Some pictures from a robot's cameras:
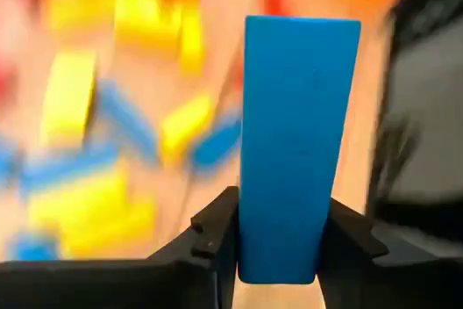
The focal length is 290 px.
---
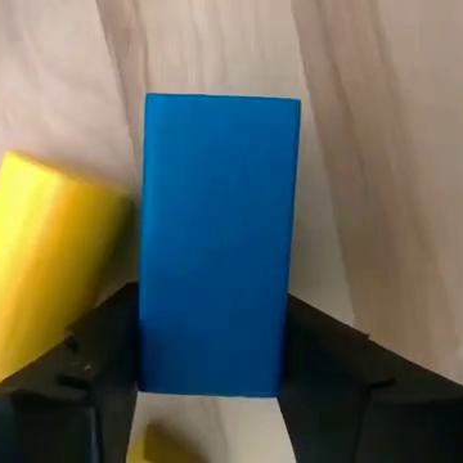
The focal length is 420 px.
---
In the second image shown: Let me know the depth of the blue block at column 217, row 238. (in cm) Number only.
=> 8.2
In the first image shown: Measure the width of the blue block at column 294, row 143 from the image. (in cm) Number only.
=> 2.6
